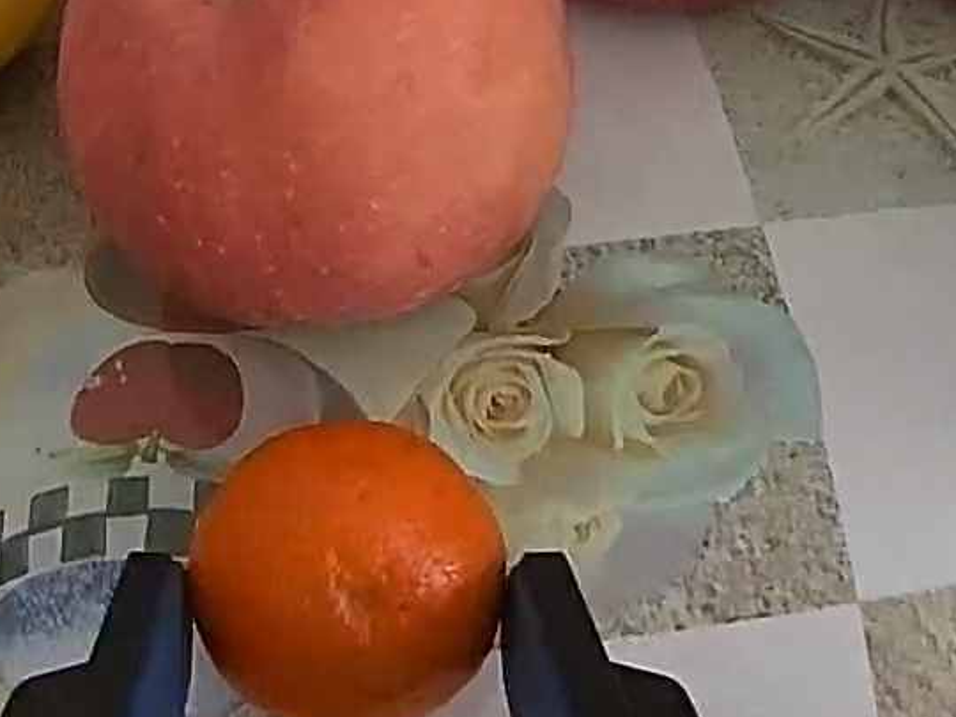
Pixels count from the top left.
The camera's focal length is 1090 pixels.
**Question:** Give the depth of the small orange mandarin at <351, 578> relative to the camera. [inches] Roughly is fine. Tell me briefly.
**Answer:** Looking through the camera, the small orange mandarin at <351, 578> is about 4 in away.

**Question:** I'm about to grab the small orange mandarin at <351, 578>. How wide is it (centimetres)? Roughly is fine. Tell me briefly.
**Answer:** The small orange mandarin at <351, 578> measures 4 cm across.

